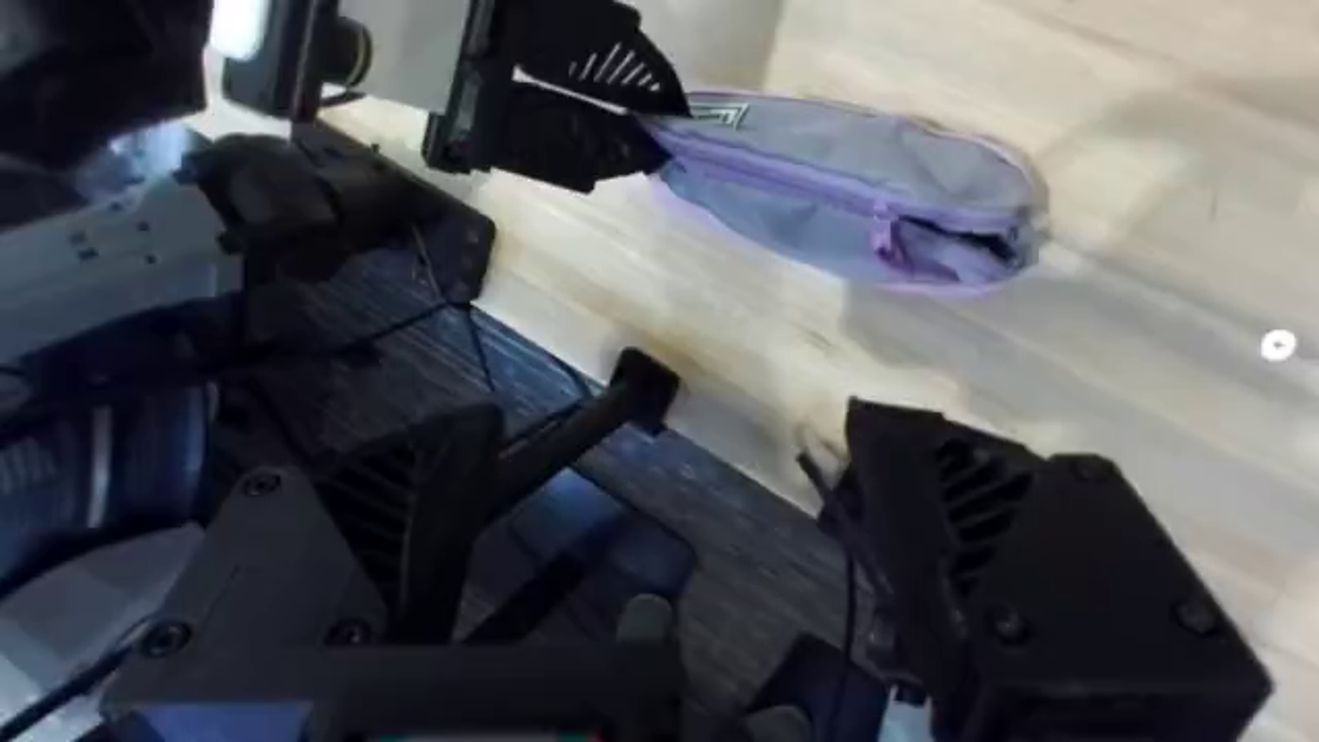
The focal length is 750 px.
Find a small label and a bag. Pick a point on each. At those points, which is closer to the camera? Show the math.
Small label: pixel (726, 114), depth ≈ 38.0 cm
Bag: pixel (876, 196), depth ≈ 32.4 cm
Compare the depths: 32.4 < 38.0
Closer: bag
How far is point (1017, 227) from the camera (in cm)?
33.7
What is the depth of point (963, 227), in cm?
32.0
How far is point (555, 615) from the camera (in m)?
1.883
